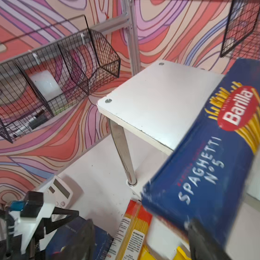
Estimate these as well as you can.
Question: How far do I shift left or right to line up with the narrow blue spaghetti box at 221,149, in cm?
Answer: 8 cm to the right.

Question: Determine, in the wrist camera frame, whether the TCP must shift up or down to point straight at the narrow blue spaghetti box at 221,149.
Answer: Up.

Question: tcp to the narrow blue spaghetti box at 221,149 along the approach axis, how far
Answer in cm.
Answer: Approximately 6 cm.

